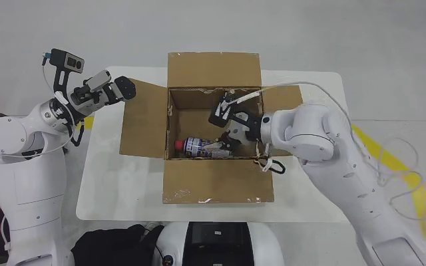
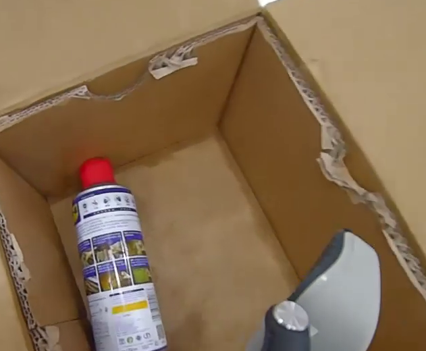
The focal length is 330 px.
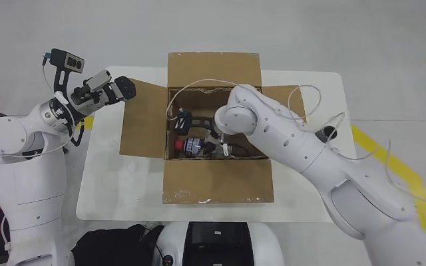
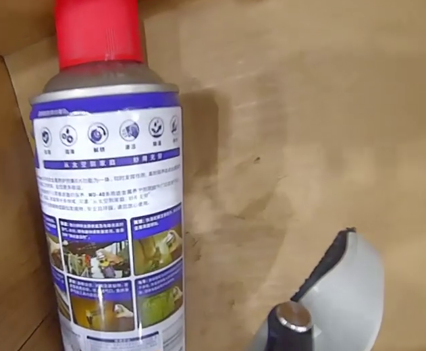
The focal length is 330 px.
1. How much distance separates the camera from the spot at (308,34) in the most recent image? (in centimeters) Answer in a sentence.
Seen from the camera, the spot at (308,34) in the most recent image lies at a depth of 16.2 centimetres.
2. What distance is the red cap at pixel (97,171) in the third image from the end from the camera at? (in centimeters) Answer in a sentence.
The distance between the lens and the red cap at pixel (97,171) in the third image from the end is 31.0 centimetres.
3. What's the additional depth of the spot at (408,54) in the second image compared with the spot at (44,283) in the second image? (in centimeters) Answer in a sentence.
Along the optical axis, the spot at (408,54) in the second image is offset behind the spot at (44,283) in the second image by 4.5 centimetres.
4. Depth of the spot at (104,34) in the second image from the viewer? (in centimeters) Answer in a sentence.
In camera coordinates, the spot at (104,34) in the second image has a depth of 22.5 centimetres.
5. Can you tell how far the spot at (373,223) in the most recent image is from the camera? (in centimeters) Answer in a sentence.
From the lens, the spot at (373,223) in the most recent image is about 18.0 centimetres away.
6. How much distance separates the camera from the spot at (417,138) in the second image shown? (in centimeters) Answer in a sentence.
The distance from the camera to the spot at (417,138) in the second image shown comes out to 23.4 centimetres.
